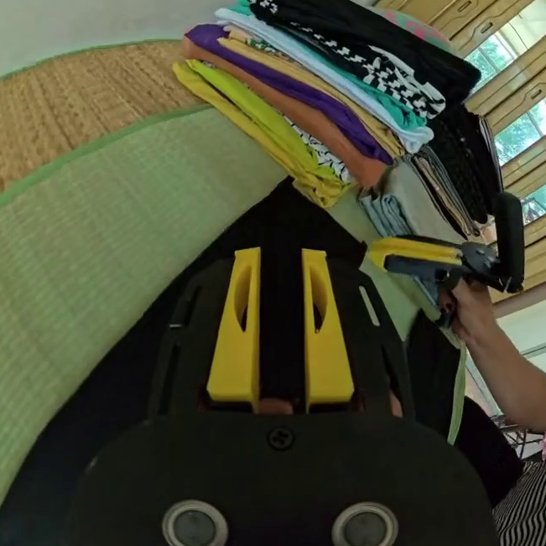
### Camera distance of the surface at column 218, row 73? In centimeters, please.
36.5 cm.

### Taking 50 cm as the threshold, is the surface at column 121, row 139 beyond it from the camera? Yes or no?
No.

### I want to know how far the surface at column 180, row 277 is from the camera. In centimeters, please.
26.3 cm.

### Is the surface at column 174, row 133 in front of the surface at column 458, row 196, as seen from the camera? Yes or no?
Yes.

### Could you figure out which of the surface at column 202, row 210 and the surface at column 130, row 214 is farther away?
The surface at column 202, row 210.

### What distance separates the surface at column 202, row 210 from the surface at column 458, row 196? In centimeters, please.
98.7 cm.

